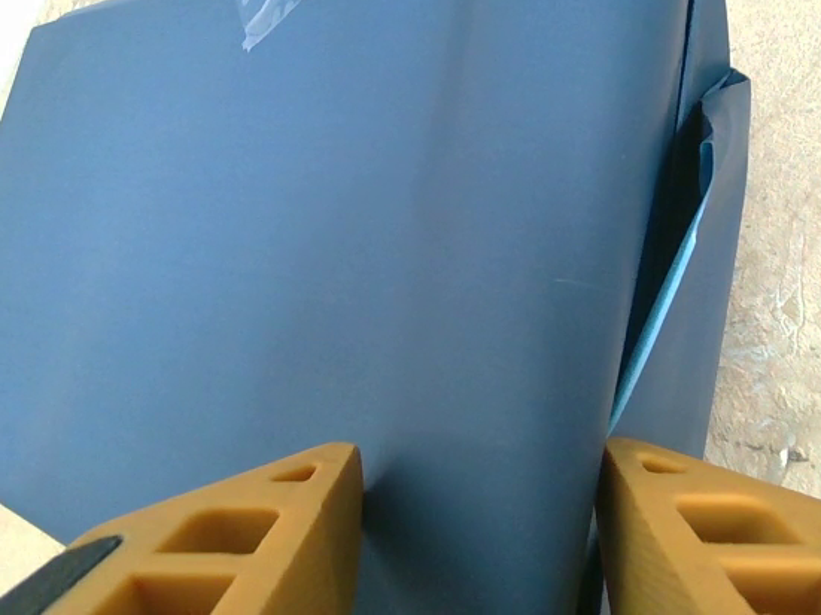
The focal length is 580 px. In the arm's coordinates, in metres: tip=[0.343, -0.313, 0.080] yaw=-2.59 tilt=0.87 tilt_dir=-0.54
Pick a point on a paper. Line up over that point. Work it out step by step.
Paper: at (371, 198)
Spot straight below the gripper: (475, 465)
Error right in the image ≈ -0.015 m
Error up in the image ≈ 0.046 m
Image right, in the arm's axes = (cos(yaw), sin(yaw)) = (cos(-2.59), sin(-2.59)) = (-0.852, -0.524)
Image up, in the arm's axes = (-sin(yaw), cos(yaw)) = (0.524, -0.852)
Move = error right × image right + error up × image up = -0.015 × (-0.852, -0.524) + 0.046 × (0.524, -0.852) = (0.037, -0.031) m
Goal = tip + move = (0.343, -0.313) + (0.037, -0.031) = (0.380, -0.344) m
Distance to move = √(0.037² + (-0.031)²) = 0.048 m
Already lined up (within 0.02 m)? 0.048 ≥ 0.02, so no
